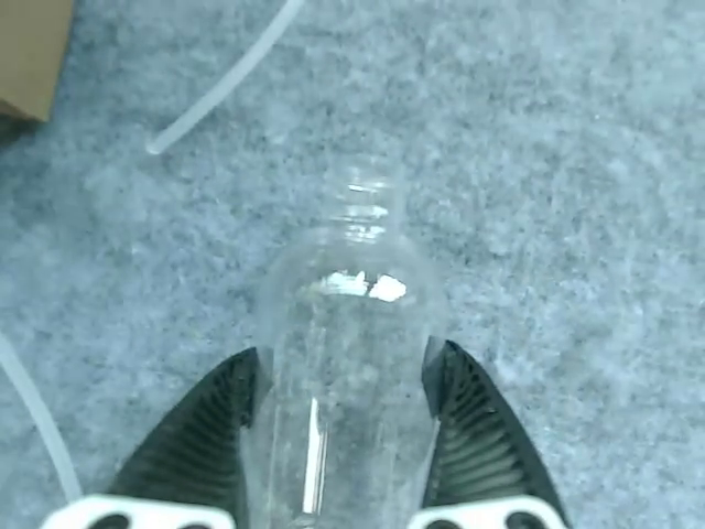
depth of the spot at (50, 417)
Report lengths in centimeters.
14
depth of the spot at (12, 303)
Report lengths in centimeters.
14
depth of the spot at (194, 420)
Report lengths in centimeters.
10
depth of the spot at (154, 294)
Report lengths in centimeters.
14
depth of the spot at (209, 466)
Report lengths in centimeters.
9
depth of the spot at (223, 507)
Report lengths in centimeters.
8
